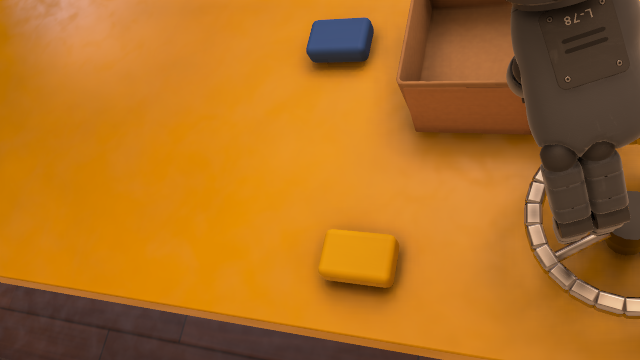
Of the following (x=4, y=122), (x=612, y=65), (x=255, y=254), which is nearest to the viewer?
(x=612, y=65)

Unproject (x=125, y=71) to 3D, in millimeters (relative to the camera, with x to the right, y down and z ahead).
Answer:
(-220, -123, 681)

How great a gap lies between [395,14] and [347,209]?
20.2 centimetres

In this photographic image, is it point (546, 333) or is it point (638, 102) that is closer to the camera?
point (638, 102)

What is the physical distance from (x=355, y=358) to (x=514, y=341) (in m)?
0.949

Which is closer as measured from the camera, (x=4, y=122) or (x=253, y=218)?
(x=253, y=218)

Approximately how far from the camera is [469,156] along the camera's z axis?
0.493 m

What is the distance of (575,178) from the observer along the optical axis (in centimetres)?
31.1

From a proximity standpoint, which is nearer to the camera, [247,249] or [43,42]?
[247,249]

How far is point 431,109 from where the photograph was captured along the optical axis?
1.602 ft

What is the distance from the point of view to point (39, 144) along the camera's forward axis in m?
0.682

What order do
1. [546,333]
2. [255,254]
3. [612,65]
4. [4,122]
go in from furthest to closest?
[4,122] → [255,254] → [546,333] → [612,65]

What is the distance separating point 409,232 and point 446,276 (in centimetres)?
4.7

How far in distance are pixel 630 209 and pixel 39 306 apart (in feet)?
5.509

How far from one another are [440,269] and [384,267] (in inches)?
1.75

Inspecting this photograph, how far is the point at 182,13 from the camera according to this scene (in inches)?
27.04

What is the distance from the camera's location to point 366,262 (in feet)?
1.519

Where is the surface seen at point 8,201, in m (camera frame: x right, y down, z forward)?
(-0.343, 0.024, 0.662)

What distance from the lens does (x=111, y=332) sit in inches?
62.22

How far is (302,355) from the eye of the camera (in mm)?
1374

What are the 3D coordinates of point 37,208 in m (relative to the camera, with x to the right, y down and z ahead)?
(-0.301, 0.030, 0.642)

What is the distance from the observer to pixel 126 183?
61.2 centimetres

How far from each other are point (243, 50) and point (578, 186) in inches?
16.03
